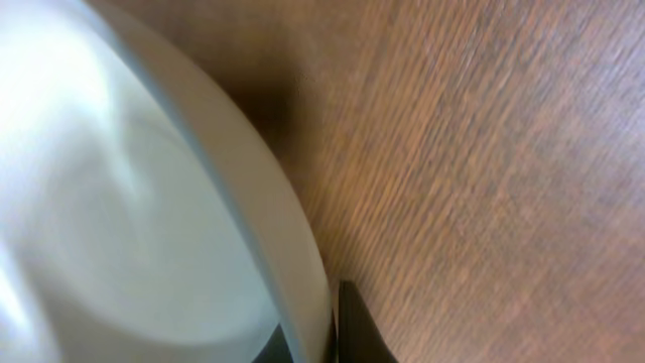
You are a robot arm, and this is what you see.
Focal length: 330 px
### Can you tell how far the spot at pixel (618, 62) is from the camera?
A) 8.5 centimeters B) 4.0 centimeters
A

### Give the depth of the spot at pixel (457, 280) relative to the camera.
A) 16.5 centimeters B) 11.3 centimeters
B

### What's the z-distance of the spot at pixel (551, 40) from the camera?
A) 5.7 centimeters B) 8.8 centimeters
B

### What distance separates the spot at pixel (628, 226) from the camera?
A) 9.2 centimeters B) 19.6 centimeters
A

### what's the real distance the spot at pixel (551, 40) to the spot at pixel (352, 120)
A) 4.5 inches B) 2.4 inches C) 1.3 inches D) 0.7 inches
B

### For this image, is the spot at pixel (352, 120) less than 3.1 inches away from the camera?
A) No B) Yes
A

